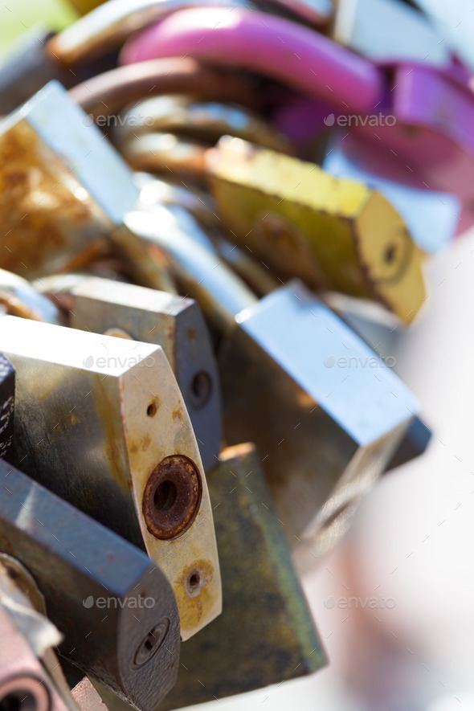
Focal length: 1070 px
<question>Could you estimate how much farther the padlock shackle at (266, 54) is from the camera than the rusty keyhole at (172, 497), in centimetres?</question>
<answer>6.6 centimetres.</answer>
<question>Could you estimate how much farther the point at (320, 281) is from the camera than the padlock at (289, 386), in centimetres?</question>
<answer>2.9 centimetres.</answer>
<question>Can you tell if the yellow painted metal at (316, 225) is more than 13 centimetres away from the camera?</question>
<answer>Yes.</answer>
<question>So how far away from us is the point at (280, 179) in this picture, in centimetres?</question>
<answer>20.4 centimetres.</answer>
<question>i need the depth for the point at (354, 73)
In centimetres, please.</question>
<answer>22.0 centimetres.</answer>
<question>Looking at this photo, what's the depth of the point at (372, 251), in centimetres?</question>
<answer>20.4 centimetres.</answer>
